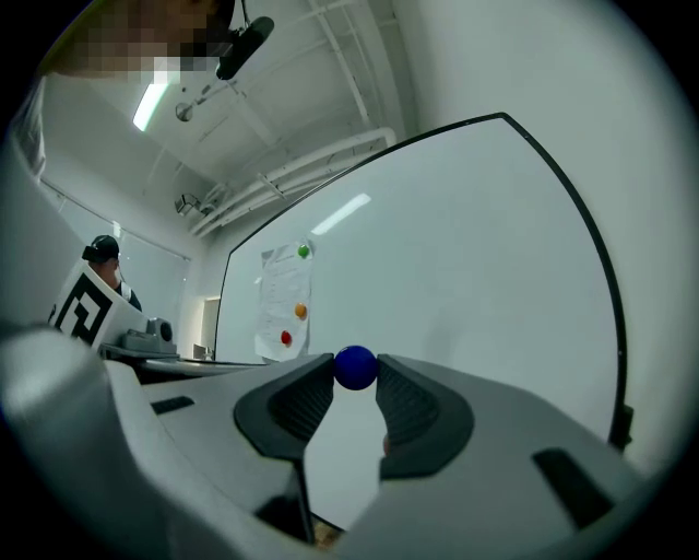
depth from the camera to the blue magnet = 10.8 centimeters
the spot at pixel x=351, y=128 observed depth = 166.9 centimeters
